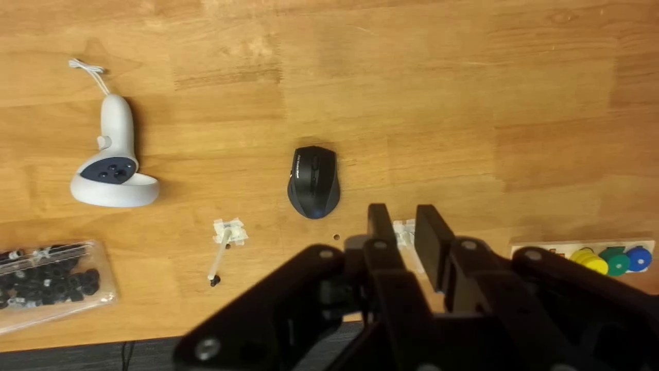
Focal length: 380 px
<question>Estimate the distance between the camera and the white controller seen at column 116, row 150. Give it in inches. Not visible? Then just say "unknown".</question>
<answer>~18.0 inches</answer>
<question>the depth at the mouse seen at column 313, row 182 (inches)? Not visible? Then just say "unknown".</question>
<answer>~19.0 inches</answer>
<question>At which pixel can you see the table, and how far away, in inches? Not visible? Then just say "unknown".</question>
<answer>column 437, row 93, 19.0 inches</answer>
